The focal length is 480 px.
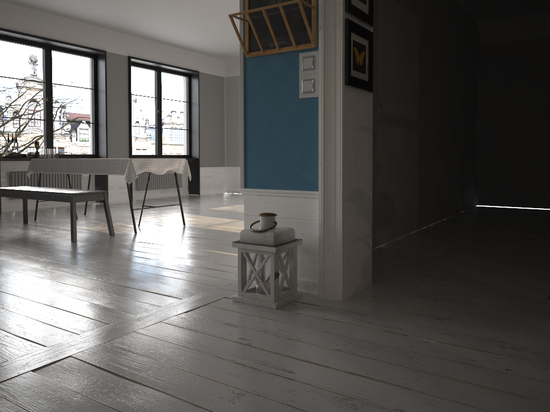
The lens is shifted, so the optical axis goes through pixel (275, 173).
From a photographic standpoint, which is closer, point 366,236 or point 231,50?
point 366,236

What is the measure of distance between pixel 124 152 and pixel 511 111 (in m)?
6.53

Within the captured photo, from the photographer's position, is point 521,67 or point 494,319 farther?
point 521,67

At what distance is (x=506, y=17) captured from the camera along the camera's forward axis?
296 inches

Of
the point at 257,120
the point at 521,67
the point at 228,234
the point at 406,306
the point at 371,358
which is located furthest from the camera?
the point at 521,67

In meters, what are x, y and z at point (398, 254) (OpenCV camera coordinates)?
(1.00, 0.66, 3.87)

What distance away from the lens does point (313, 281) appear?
2711 millimetres

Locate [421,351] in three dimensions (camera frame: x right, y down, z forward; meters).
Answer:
(0.60, 0.72, 1.93)

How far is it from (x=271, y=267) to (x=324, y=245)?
33 cm

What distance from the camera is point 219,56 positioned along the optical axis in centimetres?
1032

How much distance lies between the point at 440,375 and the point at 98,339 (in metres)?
1.40

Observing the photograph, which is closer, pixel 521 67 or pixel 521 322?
pixel 521 322

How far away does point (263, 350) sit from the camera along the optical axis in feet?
6.36

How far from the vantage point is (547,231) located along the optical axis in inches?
199

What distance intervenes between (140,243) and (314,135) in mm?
2414

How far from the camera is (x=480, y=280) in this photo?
119 inches

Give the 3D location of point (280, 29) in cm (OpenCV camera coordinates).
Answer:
(3, -85, 279)

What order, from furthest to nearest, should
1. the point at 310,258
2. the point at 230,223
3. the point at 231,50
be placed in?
the point at 231,50, the point at 230,223, the point at 310,258

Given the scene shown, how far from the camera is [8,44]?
36959mm

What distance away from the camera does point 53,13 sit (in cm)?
725

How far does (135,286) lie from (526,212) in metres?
5.95

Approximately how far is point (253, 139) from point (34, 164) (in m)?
4.10

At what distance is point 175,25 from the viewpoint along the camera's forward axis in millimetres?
7900
